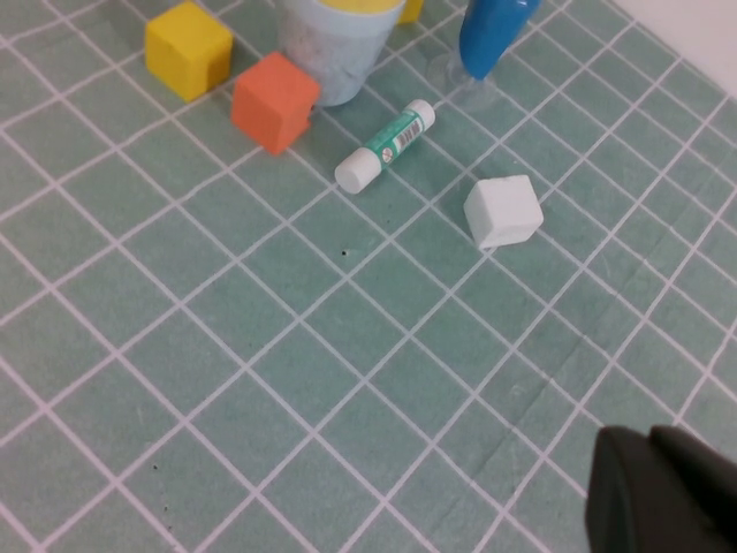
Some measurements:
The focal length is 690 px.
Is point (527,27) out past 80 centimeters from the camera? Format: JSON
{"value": false}

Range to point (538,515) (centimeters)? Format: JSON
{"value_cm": 36.7}

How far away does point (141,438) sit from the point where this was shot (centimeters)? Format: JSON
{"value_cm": 33.4}

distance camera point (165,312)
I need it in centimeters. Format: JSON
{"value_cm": 36.6}

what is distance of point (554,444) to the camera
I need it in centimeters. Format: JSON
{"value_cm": 38.8}

